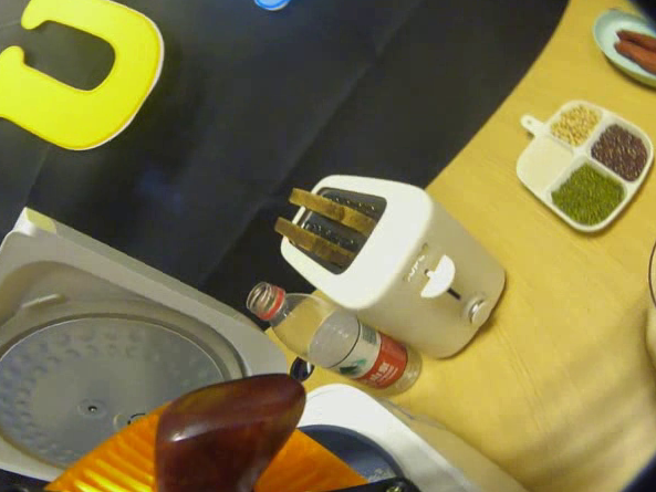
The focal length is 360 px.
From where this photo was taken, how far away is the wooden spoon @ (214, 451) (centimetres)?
5.6cm
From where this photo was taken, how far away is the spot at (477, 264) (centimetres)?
29.7cm
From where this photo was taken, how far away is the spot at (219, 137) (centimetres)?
50.2cm
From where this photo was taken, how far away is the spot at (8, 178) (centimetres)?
43.4cm
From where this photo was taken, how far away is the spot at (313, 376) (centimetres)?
49.5cm
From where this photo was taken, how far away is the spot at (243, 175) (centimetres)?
54.0cm
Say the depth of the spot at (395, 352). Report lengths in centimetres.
33.7cm
